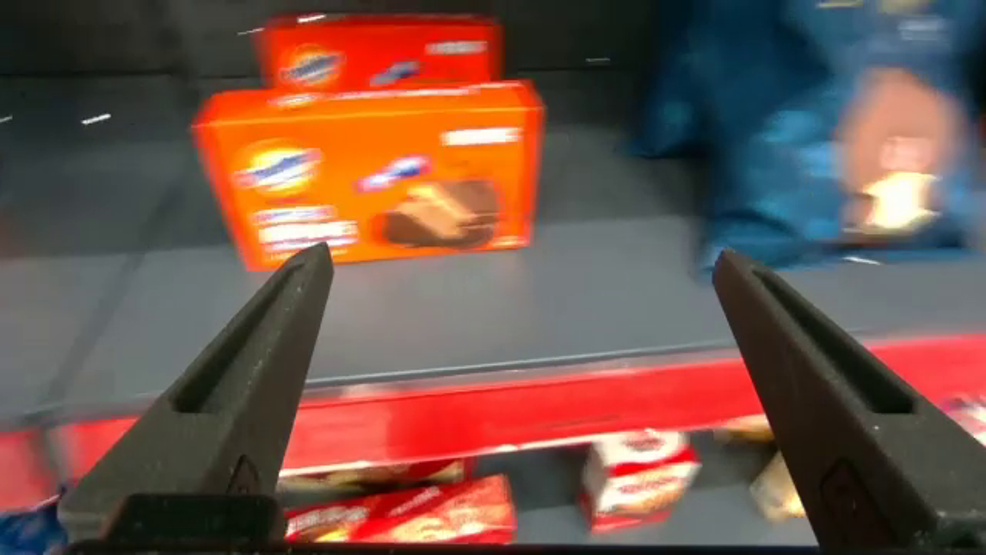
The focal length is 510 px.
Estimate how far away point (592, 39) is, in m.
0.472
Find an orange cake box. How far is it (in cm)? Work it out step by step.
Position in the image: (389, 174)
Edge pixels: (367, 91), (373, 259)
Apparent size = sqrt((373 - 367)**2 + (259 - 91)**2) = 168 px
Physical size ~ 10.8 cm
Depth = focal length * physical size / apparent size = 510 * 10.8 / 168 = 32.8 cm
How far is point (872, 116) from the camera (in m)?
0.289
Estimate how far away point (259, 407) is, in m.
0.083
